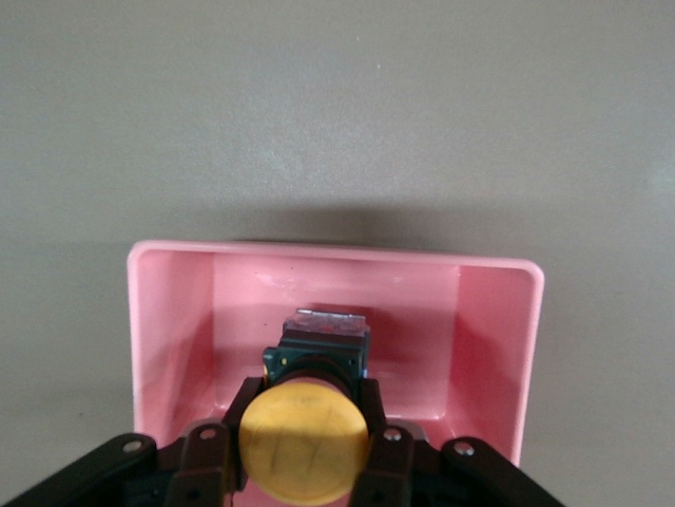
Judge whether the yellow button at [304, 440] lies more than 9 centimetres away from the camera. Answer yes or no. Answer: yes
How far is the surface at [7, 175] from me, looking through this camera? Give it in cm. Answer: 20.7 centimetres
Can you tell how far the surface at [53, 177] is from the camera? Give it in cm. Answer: 20.8 centimetres
